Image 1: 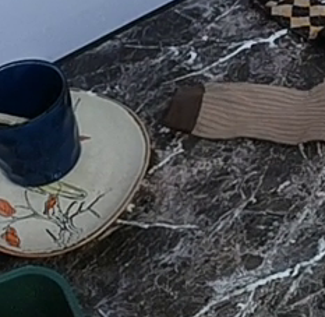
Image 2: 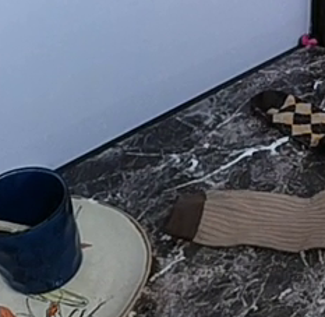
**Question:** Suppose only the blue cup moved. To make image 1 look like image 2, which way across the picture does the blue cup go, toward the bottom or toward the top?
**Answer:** Toward the bottom

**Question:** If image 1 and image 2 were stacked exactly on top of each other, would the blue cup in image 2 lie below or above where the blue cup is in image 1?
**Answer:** Below

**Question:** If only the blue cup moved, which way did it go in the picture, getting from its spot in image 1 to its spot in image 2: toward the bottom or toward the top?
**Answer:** Toward the bottom

